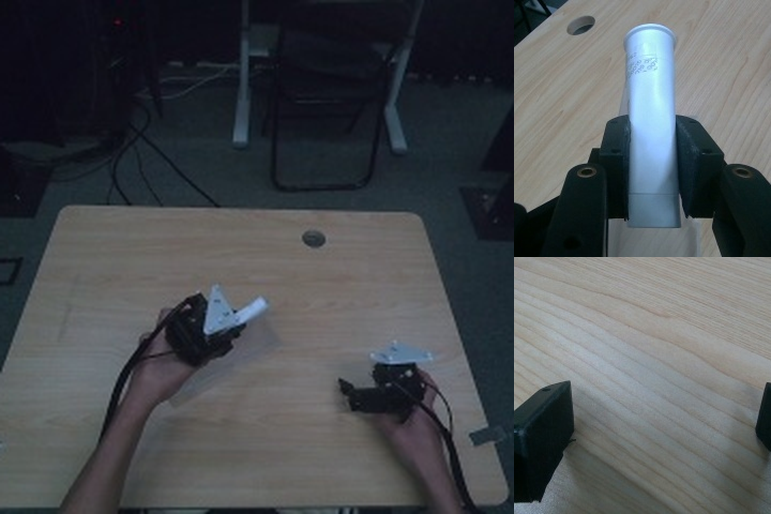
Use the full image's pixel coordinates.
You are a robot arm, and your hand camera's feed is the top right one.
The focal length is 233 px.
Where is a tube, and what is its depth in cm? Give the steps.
Location: (651, 122)
Edges: (629, 126), (675, 125)
Apparent size = sqrt((675 - 629)**2 + (126 - 125)**2) = 46 px
Physical size ~ 2.0 cm
Distance = focal length * physical size / apparent size = 233 * 2.0 / 46 = 10.1 cm
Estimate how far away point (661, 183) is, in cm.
9.1
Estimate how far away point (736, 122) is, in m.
0.224
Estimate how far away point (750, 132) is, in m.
0.215
